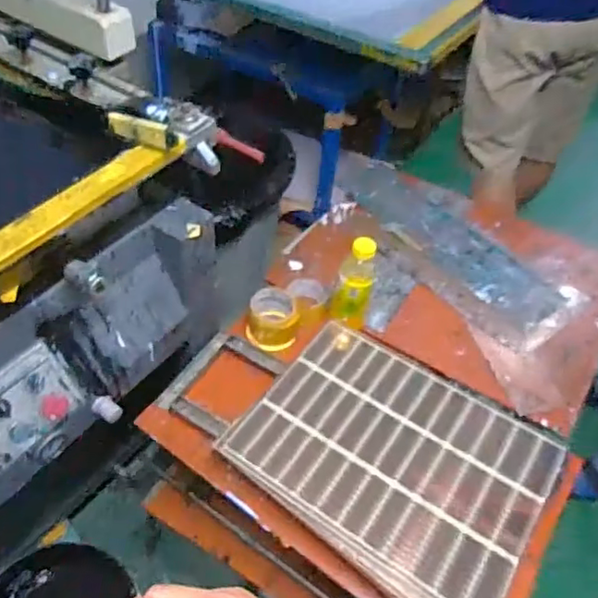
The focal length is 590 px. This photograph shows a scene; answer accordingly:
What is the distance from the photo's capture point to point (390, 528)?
88.2cm

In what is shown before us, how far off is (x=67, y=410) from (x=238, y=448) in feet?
0.90

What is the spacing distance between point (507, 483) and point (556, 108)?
1285 millimetres

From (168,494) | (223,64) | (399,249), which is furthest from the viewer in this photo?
(223,64)

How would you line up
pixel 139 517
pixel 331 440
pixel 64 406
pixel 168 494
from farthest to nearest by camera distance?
1. pixel 139 517
2. pixel 168 494
3. pixel 331 440
4. pixel 64 406

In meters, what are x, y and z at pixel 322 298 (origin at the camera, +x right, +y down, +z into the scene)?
(0.038, 0.002, 1.242)

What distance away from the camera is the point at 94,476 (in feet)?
4.64

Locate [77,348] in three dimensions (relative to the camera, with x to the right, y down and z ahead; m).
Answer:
(-0.347, 0.079, 0.880)

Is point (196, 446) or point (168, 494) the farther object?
point (168, 494)

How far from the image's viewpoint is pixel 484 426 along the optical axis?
3.304ft

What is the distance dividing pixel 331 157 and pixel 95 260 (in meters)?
1.23

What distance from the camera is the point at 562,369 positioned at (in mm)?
1173

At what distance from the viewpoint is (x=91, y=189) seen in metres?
0.74

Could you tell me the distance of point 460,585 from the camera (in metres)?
0.85

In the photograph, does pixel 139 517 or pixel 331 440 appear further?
pixel 139 517

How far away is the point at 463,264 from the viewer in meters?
1.34

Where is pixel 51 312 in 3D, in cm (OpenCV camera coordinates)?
(-36.8, 2.2, 83.4)

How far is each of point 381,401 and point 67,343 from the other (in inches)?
20.66

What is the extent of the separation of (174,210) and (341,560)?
604 mm

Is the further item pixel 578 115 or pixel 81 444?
pixel 578 115

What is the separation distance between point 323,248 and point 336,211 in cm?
15.5

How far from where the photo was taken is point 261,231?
170.5 cm

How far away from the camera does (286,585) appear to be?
111.2cm
